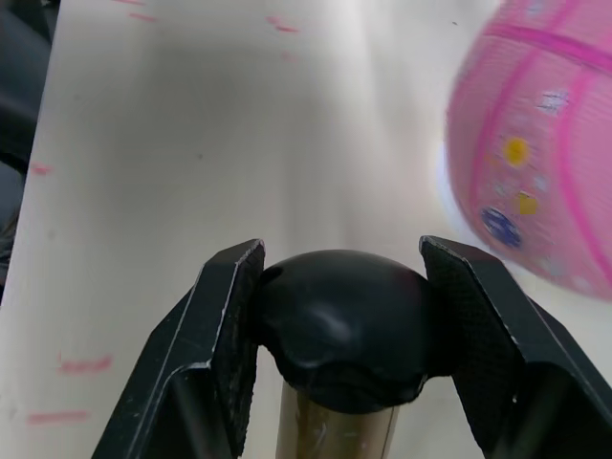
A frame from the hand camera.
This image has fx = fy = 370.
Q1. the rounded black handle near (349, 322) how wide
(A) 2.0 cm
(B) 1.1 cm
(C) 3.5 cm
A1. C

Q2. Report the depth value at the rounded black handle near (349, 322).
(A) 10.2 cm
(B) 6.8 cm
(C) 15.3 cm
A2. B

